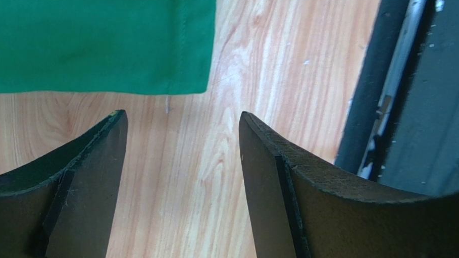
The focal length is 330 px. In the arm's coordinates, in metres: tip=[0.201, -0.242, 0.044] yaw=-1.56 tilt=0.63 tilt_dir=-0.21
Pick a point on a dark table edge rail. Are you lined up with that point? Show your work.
Dark table edge rail: pixel (418, 47)
Where the gripper would land if it went straight down: (173, 98)
Offset right in the picture ≈ 0.158 m
Offset up in the picture ≈ 0.025 m
Picture right, in the arm's axes = (cos(yaw), sin(yaw)) = (cos(-1.56), sin(-1.56)) = (0.011, -1.000)
Picture up, in the arm's axes = (-sin(yaw), cos(yaw)) = (1.000, 0.011)
Move = offset right × picture right + offset up × picture up = 0.158 × (0.011, -1.000) + 0.025 × (1.000, 0.011) = (0.027, -0.158) m
Target = tip + move = (0.201, -0.242) + (0.027, -0.158) = (0.228, -0.400) m
Length of the move = √(0.027² + (-0.158)²) = 0.160 m
Lined up (within 0.02 m)? 0.160 ≥ 0.02, so no
